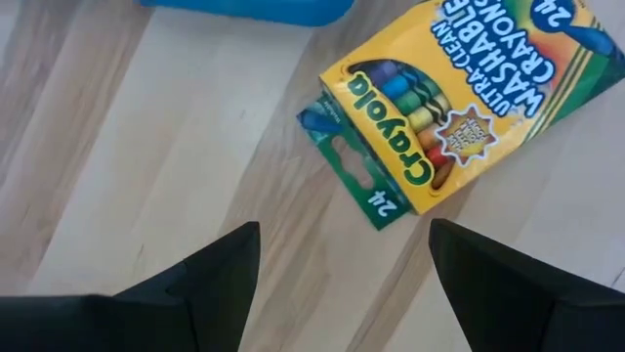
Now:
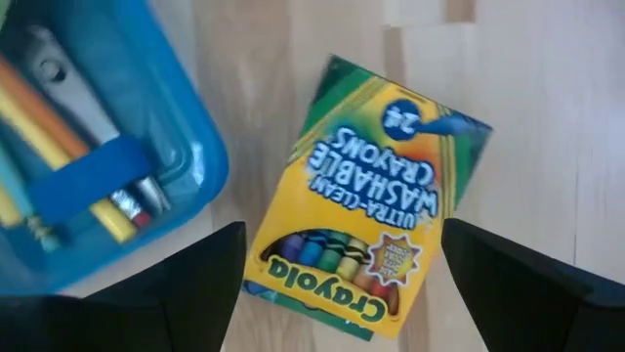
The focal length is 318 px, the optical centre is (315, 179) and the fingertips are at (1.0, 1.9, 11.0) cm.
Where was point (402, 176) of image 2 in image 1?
[521, 63]
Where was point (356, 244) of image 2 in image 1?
[441, 101]
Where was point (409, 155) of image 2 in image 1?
[539, 47]
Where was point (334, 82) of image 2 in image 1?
out of view
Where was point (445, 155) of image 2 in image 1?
[574, 66]
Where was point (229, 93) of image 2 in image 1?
out of view
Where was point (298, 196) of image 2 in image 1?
[416, 30]
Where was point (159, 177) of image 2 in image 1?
out of view
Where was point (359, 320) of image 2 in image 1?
[400, 175]
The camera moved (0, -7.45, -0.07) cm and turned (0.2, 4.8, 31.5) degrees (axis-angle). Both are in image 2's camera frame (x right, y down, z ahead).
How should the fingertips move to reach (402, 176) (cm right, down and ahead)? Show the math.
In image 1: (521, 63)
Lens distortion: small
With the camera's turn undone = (521, 63) rotated by (-0.2, -4.8, -31.5) degrees = (401, -11)
Parallax in y = -11 - 176 = -187 px
Pixels from centre = -11 - 179 = -190 px
Depth = (focal length * move down - pixels from centre * move ahead) / parallax = (318 * (-7.45) - (-190) * (-0.07)) / (-187) = (-2369.1 - 13.3) / (-187) = -2382.4 / (-187) = 12.7 cm
Right of the camera = (x - centre x) * depth / focal length = (402 - 315) * 12.7 / 318 = 3.5 cm
Down from the camera = (y - centre y) * depth / focal length = (176 - 179) * 12.7 / 318 = -0.1 cm
From the fingertips = (right, down, depth) - fingertips = (3.5, -0.1, 12.7) - (1.0, 1.9, 11.0) = (2.5, -2.0, 1.7) cm
If I closed now, would that point be between the fingertips? no
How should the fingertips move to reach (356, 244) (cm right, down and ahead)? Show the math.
In image 1: (441, 101)
Lens distortion: small
With the camera's turn undone = (441, 101) rotated by (-0.2, -4.8, -31.5) degrees = (355, 58)
Parallax in y = 58 - 244 = -186 px
Pixels from centre = 58 - 179 = -121 px
Depth = (focal length * move down - pixels from centre * move ahead) / parallax = (318 * (-7.45) - (-121) * (-0.07)) / (-186) = (-2369.1 - 8.47) / (-186) = -2377.57 / (-186) = 12.8 cm
Right of the camera = (x - centre x) * depth / focal length = (356 - 315) * 12.8 / 318 = 1.7 cm
Down from the camera = (y - centre y) * depth / focal length = (244 - 179) * 12.8 / 318 = 2.6 cm
From the fingertips = (right, down, depth) - fingertips = (1.7, 2.6, 12.8) - (1.0, 1.9, 11.0) = (0.7, 0.7, 1.8) cm
If I closed now, would that point be between the fingertips? maybe
